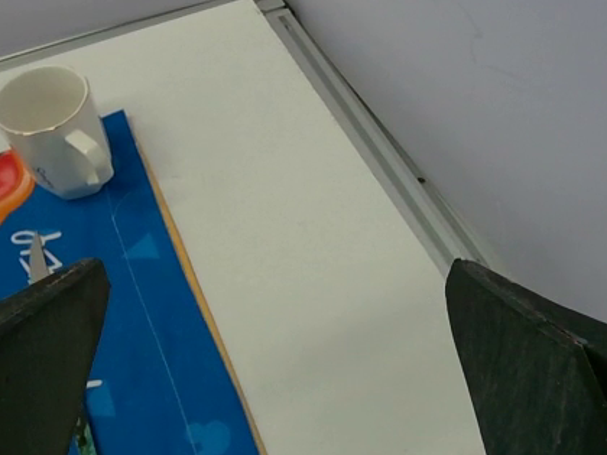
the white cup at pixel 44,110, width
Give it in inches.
3.0
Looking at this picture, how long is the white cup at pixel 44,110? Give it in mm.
119
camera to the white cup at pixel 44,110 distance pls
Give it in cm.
51.8
